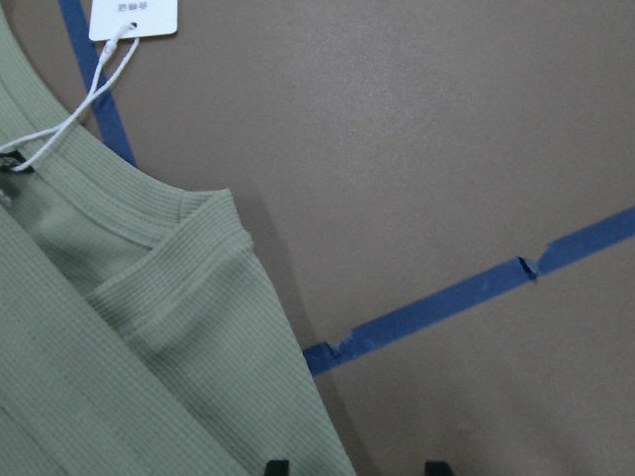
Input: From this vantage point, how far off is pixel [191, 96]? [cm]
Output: Roughly 19.7 cm.
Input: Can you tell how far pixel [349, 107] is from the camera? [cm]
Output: Roughly 18.9 cm.
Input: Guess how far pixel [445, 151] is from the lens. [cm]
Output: Roughly 18.0 cm.
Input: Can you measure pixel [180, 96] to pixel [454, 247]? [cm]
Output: Roughly 12.9 cm.
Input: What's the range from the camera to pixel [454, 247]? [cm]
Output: Roughly 17.0 cm.
